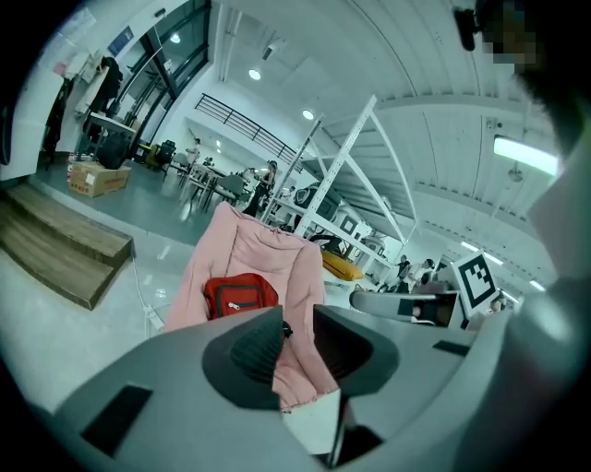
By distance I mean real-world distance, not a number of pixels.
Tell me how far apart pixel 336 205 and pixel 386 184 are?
3.116ft

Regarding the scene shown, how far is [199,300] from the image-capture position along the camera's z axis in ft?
1.184

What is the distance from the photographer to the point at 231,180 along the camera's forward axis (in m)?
2.051

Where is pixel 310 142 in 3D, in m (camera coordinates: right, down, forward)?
(0.137, -0.814, 1.076)

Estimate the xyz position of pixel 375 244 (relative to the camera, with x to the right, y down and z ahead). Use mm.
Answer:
(1190, 137, 1891)

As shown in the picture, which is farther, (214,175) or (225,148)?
(225,148)

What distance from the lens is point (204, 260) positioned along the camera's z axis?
17.40 inches

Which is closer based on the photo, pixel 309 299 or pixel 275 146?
pixel 309 299

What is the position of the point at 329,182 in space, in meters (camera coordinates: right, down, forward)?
(0.192, -0.296, 0.743)

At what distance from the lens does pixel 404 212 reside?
176.0 centimetres

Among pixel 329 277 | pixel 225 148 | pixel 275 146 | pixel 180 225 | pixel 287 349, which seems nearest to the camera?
pixel 287 349

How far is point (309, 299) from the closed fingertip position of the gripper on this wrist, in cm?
60.6

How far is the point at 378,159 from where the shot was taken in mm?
1121

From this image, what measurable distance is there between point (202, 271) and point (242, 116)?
650.6 centimetres

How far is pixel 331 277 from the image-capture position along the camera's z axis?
114.7 centimetres

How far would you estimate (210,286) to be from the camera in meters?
0.394

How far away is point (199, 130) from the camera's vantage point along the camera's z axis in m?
3.945

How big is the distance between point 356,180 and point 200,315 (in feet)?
3.800

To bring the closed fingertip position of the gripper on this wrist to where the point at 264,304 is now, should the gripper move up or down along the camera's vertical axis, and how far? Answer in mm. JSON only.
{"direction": "down", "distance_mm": 217}

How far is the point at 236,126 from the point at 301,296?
6.403 m

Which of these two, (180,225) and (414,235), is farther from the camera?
(414,235)

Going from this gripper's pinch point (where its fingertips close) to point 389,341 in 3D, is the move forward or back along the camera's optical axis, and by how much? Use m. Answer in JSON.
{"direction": "back", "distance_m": 0.062}

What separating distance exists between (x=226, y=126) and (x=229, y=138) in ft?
1.663

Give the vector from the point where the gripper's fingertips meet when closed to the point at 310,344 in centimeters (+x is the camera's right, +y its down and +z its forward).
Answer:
(5.7, 39.5, 37.4)

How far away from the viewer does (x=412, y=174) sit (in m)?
2.158

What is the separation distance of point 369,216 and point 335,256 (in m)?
0.764

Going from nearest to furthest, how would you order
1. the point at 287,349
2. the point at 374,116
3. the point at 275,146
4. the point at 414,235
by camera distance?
the point at 287,349 → the point at 374,116 → the point at 414,235 → the point at 275,146
